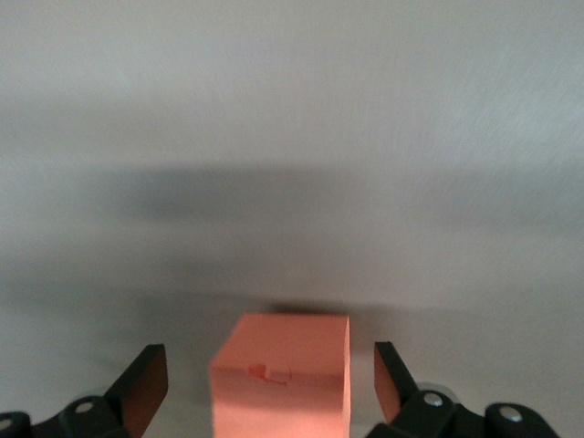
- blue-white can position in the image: not in this picture
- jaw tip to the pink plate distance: not in the image
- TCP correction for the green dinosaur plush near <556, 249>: green dinosaur plush not found
